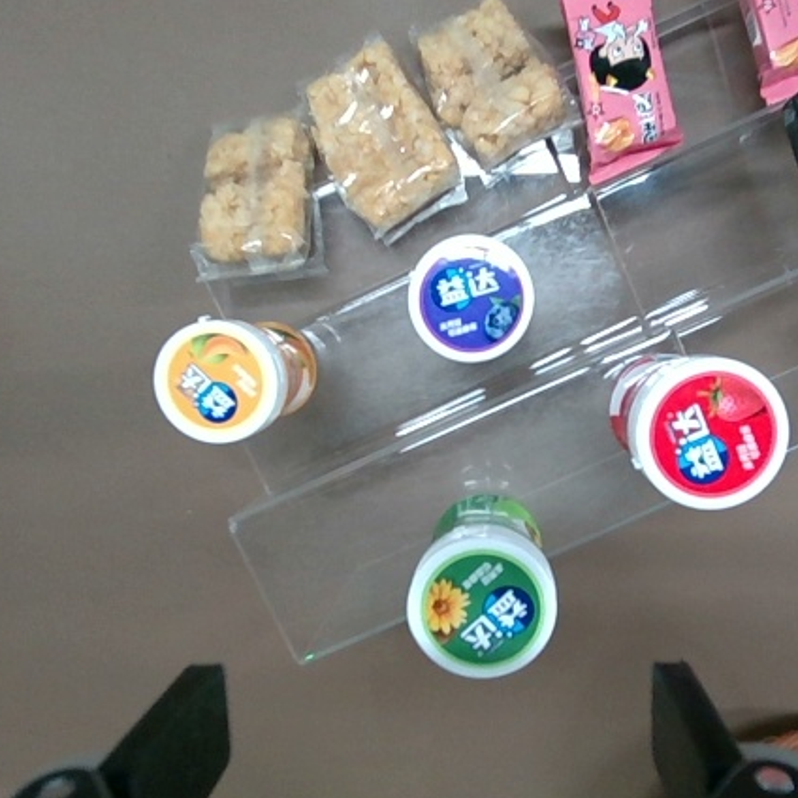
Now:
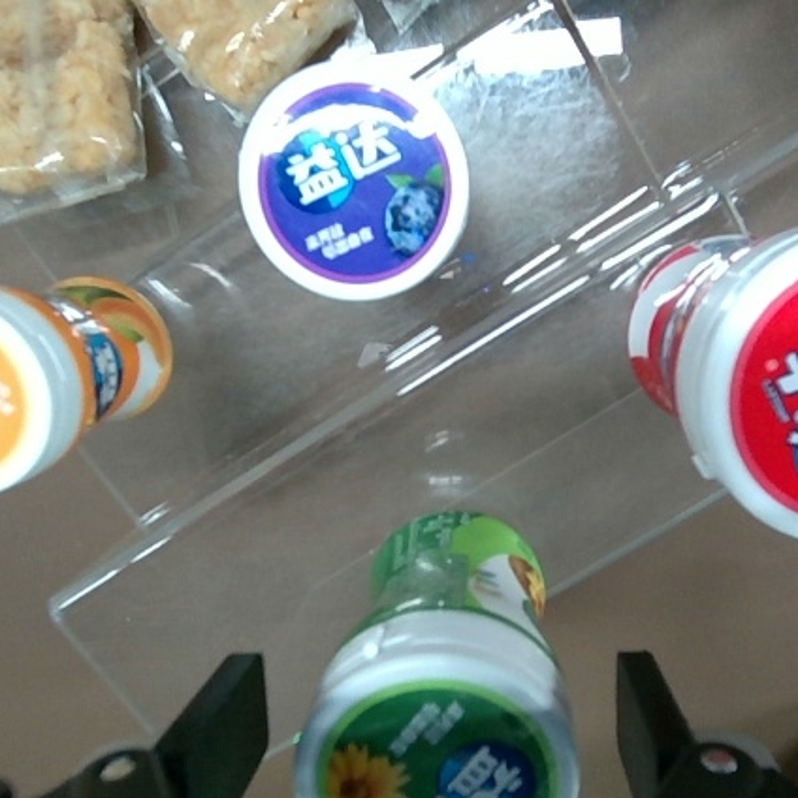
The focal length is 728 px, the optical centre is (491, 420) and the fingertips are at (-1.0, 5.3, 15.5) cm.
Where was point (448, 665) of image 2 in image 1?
[498, 544]
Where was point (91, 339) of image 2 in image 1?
[290, 361]
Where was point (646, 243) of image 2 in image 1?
[629, 351]
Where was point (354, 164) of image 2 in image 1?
[473, 289]
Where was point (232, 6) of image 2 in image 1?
[384, 165]
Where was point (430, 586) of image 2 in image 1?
[485, 516]
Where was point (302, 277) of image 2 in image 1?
[433, 344]
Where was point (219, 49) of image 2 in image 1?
[372, 190]
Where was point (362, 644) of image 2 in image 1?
[453, 533]
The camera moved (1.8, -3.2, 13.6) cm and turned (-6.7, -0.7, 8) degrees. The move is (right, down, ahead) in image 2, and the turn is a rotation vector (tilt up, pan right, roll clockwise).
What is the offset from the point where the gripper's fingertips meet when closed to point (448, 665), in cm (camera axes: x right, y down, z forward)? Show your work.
Same point in image 1: (498, 544)
Lens distortion: small
With the camera's turn undone = (498, 544) rotated by (6.7, 0.7, -8) degrees = (518, 455)
Parallax in y = 455 - 665 = -210 px
Pixels from centre = 455 - 420 = 35 px
Depth = (focal length · move down - pixels from centre · move ahead) / parallax = (728 · (-3.2) - 35 · 13.6) / (-210) = (-2329.6 - 476) / (-210) = -2805.6 / (-210) = 13.4 cm
Right of the camera = (x - centre x) · depth / focal length = (448 - 491) · 13.4 / 728 = -0.8 cm
Down from the camera = (y - centre y) · depth / focal length = (665 - 420) · 13.4 / 728 = 4.5 cm
Offset = (right, down, depth) - fingertips = (-0.8, 4.5, 13.4) - (-1.0, 5.3, 15.5) = (0.2, -0.8, -2.1) cm
Between the fingers? maybe
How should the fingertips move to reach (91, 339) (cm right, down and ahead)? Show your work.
Same point in image 1: (290, 361)
Lens distortion: small
With the camera's turn undone = (290, 361) rotated by (6.7, 0.7, -8) degrees = (284, 303)
Parallax in x = 284 - 91 = 193 px
Pixels from centre = 284 - 491 = -207 px
Depth = (focal length · move right - pixels from centre · move ahead) / parallax = (728 · 1.8 - (-207) · 13.6) / 193 = (1310.4 - (-2815.2)) / 193 = 4125.6 / 193 = 21.4 cm
Right of the camera = (x - centre x) · depth / focal length = (91 - 491) · 21.4 / 728 = -11.8 cm
Down from the camera = (y - centre y) · depth / focal length = (339 - 420) · 21.4 / 728 = -2.4 cm
Offset = (right, down, depth) - fingertips = (-11.8, -2.4, 21.4) - (-1.0, 5.3, 15.5) = (-10.8, -7.7, 5.9) cm
Between the fingers? no
